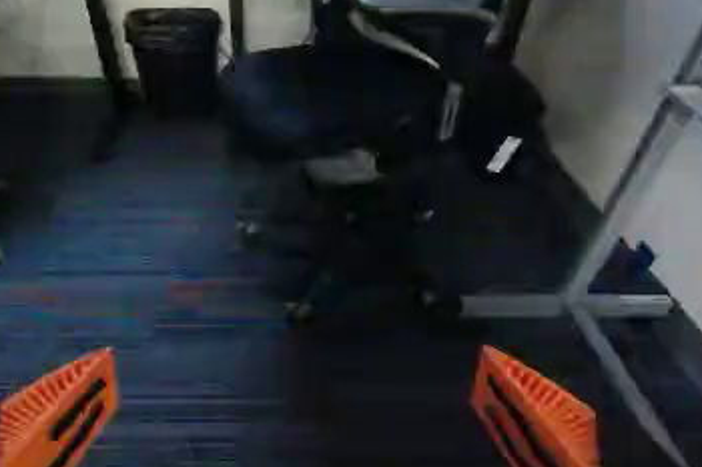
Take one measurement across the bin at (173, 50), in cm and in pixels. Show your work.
True span ≈ 42.5 cm
Opposite edges: (173, 9), (173, 115)
Span in pixels = 115 - 9 = 106 px
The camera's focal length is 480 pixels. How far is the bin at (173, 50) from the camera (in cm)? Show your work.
Depth = focal length × true span / span in pixels = 480 × 42.5 / 106 = 192.5 cm
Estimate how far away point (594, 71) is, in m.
1.537
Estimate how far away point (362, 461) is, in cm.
100.0
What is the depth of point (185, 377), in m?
1.149
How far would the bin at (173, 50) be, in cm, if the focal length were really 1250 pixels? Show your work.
Depth = focal length × true span / span in pixels = 1250 × 42.5 / 106 = 501.2 cm
